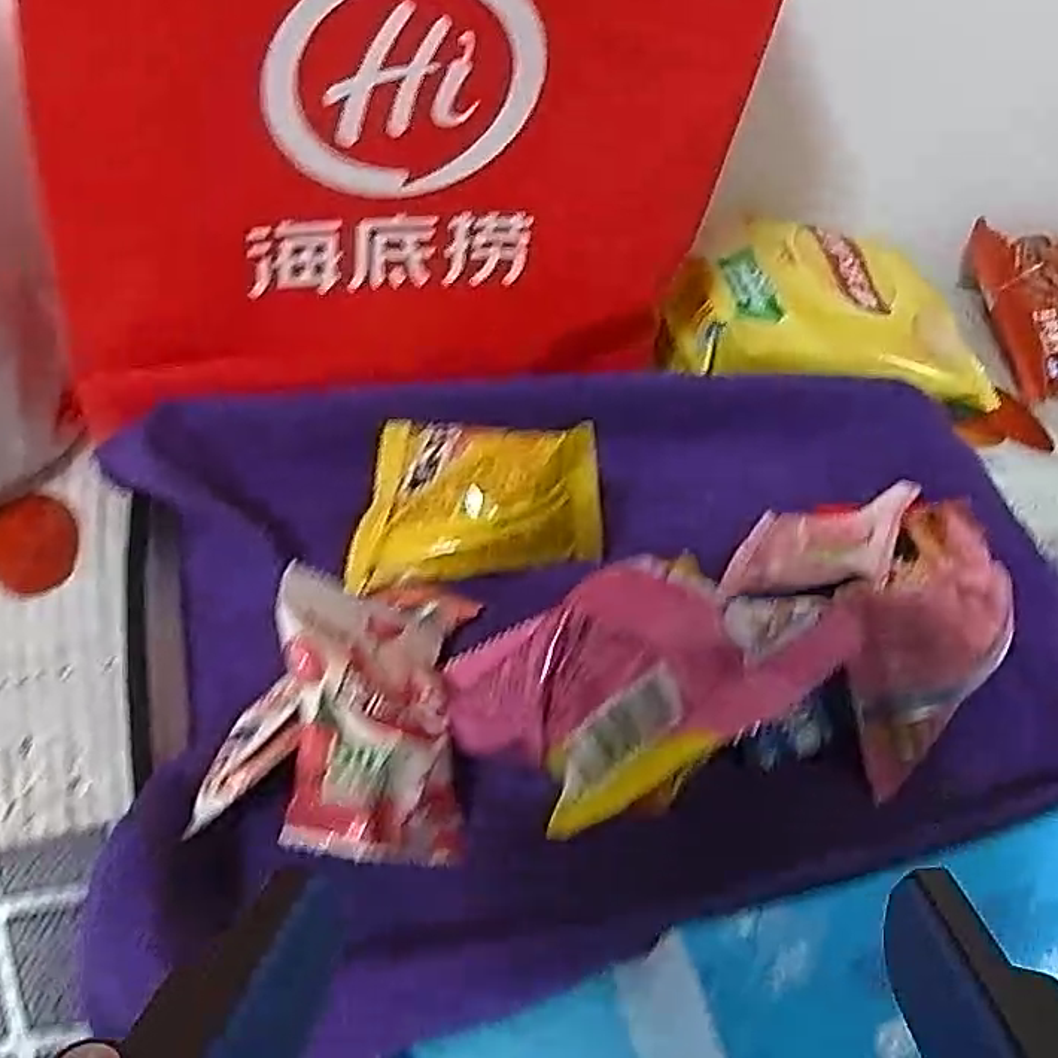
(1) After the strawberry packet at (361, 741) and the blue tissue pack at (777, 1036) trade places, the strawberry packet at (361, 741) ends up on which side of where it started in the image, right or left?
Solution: right
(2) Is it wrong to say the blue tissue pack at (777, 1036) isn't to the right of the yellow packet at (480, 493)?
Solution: yes
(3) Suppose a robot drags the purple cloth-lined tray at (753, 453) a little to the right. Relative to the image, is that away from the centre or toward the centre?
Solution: away from the centre
